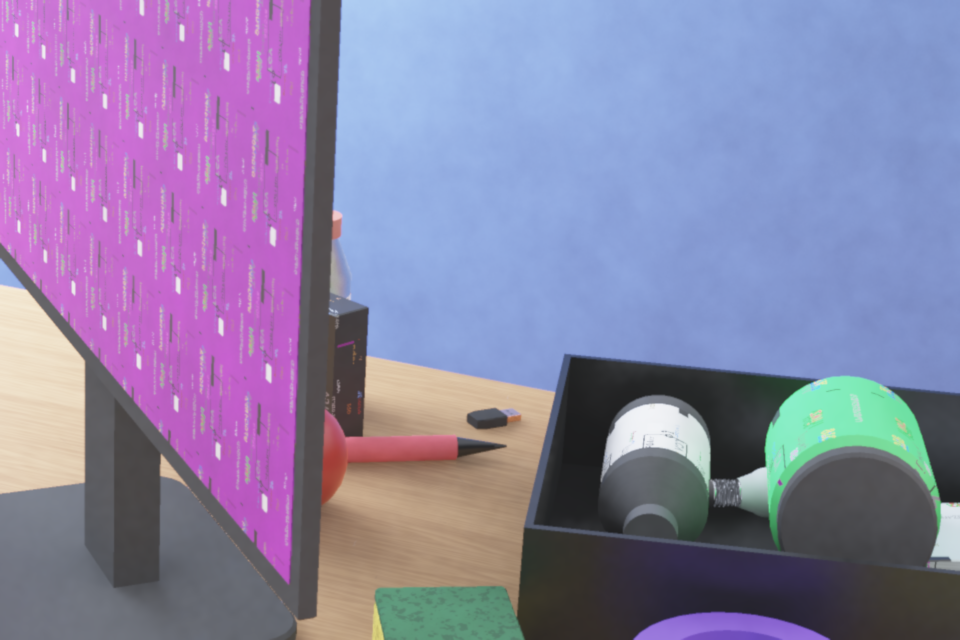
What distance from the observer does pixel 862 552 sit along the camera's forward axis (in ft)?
3.444

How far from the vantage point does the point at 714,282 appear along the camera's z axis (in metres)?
1.696

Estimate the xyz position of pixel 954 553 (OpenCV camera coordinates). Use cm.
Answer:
(26.3, 12.9, 112.0)

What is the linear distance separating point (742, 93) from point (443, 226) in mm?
295

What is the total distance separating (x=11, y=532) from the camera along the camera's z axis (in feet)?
3.680

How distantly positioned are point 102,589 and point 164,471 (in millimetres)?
179

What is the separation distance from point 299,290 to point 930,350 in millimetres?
993

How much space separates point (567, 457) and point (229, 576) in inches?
10.79

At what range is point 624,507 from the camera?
112.9 centimetres

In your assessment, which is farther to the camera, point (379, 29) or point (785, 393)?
point (379, 29)

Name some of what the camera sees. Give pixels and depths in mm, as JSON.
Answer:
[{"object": "plug", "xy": [492, 418], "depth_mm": 1333}, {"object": "bottle", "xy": [656, 471], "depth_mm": 1133}]

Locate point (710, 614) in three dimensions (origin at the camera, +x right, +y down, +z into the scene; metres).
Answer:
(0.114, 0.145, 0.999)

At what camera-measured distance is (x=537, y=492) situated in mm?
1059

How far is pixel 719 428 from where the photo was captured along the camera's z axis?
1261 mm

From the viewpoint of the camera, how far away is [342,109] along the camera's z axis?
1.771 meters

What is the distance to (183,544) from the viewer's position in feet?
3.679

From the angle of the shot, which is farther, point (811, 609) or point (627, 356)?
point (627, 356)

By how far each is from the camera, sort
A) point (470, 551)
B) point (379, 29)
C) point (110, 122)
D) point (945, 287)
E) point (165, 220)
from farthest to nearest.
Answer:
point (379, 29) > point (945, 287) > point (470, 551) > point (110, 122) > point (165, 220)
